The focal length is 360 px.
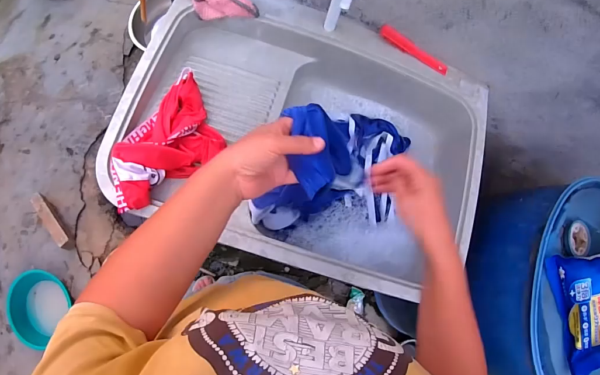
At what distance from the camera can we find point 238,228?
0.66 metres

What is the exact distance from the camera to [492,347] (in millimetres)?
754

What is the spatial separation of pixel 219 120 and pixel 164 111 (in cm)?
11.7

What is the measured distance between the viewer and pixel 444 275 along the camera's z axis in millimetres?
414

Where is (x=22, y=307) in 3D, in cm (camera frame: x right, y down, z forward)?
(-116.3, 48.8, 111.5)

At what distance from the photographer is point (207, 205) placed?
38.2 centimetres

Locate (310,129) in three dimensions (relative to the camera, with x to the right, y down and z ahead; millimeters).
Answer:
(14, -76, 466)

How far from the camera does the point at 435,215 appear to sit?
42.8 centimetres

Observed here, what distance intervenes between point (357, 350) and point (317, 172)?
24.4 cm

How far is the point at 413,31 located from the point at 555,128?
1.694 ft

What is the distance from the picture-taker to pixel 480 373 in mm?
375

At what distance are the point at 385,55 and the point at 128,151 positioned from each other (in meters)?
0.58

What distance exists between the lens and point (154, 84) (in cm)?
68.3

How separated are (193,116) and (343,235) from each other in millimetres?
426

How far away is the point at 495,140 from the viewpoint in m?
0.97

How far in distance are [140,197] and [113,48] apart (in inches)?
52.56

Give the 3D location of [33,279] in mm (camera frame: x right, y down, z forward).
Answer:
(-1105, 366, 1155)

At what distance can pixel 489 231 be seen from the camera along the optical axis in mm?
803
